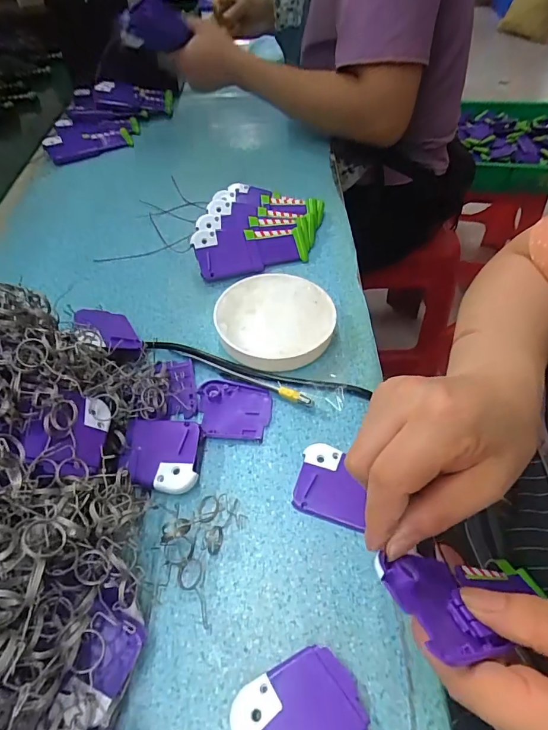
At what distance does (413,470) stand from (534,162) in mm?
1181

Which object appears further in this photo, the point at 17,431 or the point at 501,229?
the point at 501,229

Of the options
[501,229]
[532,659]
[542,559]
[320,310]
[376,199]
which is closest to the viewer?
[532,659]

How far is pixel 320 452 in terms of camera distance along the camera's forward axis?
31.9 cm

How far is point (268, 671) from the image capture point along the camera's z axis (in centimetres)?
23.8

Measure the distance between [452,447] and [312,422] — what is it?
0.526ft

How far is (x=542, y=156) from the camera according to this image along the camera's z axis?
1077mm

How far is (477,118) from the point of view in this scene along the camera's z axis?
1204 mm

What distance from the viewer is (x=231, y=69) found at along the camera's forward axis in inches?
25.30

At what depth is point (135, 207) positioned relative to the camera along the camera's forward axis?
1.745ft

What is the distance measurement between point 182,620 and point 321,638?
8.4 cm

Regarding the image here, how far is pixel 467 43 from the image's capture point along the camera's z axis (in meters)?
0.637

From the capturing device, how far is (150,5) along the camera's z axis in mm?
542

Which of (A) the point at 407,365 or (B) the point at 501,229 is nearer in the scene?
(A) the point at 407,365

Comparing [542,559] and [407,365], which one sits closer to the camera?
[542,559]

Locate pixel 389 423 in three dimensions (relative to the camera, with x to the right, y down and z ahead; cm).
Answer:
(5.6, 2.8, 20.6)

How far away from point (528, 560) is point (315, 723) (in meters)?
0.170

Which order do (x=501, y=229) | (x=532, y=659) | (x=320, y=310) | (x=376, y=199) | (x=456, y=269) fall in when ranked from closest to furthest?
1. (x=532, y=659)
2. (x=320, y=310)
3. (x=376, y=199)
4. (x=456, y=269)
5. (x=501, y=229)

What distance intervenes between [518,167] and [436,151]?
1.493 feet

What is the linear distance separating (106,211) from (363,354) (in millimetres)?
388

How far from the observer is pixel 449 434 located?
18.9cm

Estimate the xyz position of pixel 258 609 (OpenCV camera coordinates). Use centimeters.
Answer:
(-0.9, 15.0, 26.1)

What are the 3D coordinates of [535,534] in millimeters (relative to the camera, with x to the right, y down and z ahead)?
(180, 116, 292)
